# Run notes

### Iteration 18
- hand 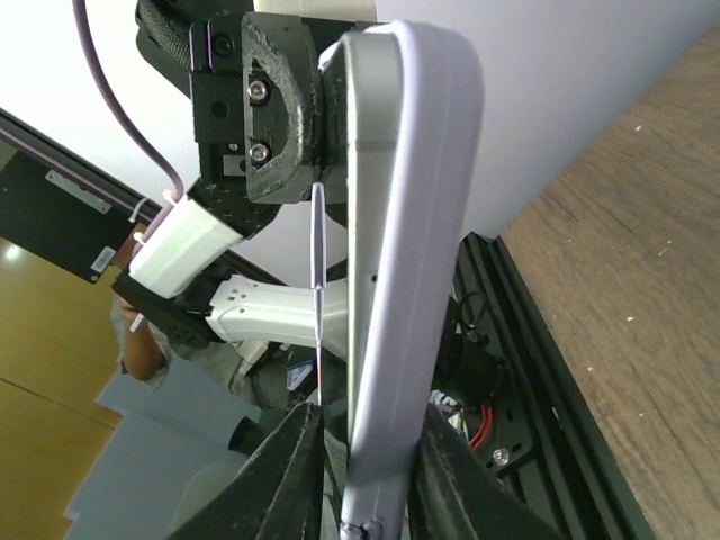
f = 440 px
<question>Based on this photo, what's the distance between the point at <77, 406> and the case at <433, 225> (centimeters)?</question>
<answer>370.0 centimeters</answer>
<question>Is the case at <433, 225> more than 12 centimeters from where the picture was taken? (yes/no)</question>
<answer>no</answer>
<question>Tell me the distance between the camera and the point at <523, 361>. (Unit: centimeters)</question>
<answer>45.1 centimeters</answer>

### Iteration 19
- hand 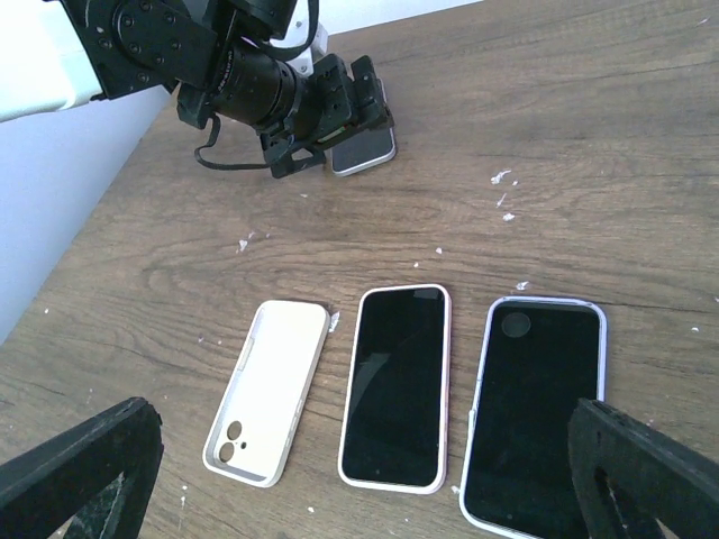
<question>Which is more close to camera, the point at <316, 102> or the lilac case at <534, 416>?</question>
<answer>the lilac case at <534, 416></answer>
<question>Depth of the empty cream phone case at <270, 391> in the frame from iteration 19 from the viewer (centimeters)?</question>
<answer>37.2 centimeters</answer>
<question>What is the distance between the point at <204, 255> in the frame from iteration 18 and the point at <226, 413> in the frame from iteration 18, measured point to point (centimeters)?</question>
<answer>337.7 centimeters</answer>
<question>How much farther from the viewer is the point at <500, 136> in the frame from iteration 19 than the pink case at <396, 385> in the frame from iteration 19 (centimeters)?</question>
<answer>9.5 centimeters</answer>
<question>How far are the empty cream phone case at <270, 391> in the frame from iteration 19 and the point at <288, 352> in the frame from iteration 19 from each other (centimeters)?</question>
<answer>3.6 centimeters</answer>
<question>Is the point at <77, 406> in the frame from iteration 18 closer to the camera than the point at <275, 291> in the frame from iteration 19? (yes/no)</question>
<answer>no</answer>
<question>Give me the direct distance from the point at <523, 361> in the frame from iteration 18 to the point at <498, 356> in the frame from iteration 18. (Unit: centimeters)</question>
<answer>2.7 centimeters</answer>
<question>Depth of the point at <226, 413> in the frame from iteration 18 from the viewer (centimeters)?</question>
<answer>344.6 centimeters</answer>
